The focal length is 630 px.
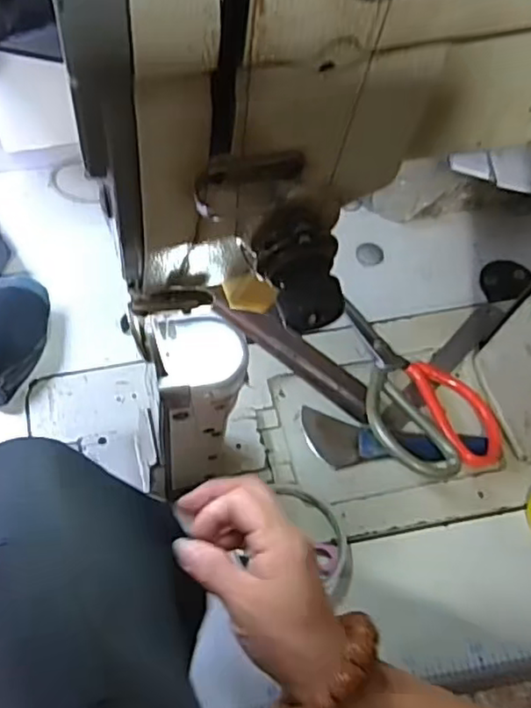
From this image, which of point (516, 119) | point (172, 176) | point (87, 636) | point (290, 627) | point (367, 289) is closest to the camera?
point (172, 176)

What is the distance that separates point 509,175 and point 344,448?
0.248m

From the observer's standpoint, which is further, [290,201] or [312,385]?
[312,385]

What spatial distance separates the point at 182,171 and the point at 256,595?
22.6 centimetres

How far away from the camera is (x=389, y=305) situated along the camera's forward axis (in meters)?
0.592

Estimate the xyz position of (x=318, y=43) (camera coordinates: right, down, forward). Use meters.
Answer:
(0.011, -0.069, 0.150)

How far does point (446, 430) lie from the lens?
51.7 centimetres

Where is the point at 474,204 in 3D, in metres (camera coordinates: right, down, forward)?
(0.193, -0.140, 0.650)

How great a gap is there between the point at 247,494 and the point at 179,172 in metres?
0.222

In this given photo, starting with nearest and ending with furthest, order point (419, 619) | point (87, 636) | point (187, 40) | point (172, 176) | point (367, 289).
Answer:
point (187, 40) < point (172, 176) < point (87, 636) < point (419, 619) < point (367, 289)

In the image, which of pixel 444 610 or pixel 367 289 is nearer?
pixel 444 610

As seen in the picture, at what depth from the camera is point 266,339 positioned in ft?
1.763

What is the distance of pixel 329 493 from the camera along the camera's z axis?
49.9 cm

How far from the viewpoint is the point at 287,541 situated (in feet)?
1.099

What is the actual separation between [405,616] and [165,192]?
0.393 m

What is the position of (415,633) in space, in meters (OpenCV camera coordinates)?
(0.105, 0.202, 0.461)

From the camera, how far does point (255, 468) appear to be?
1.599 ft

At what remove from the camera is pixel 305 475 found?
50.4cm

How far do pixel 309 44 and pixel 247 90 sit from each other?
0.018 m

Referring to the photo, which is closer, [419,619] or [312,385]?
[419,619]

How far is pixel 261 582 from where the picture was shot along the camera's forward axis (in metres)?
0.321

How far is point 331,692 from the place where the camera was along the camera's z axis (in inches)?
11.97

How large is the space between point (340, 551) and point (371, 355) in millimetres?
170
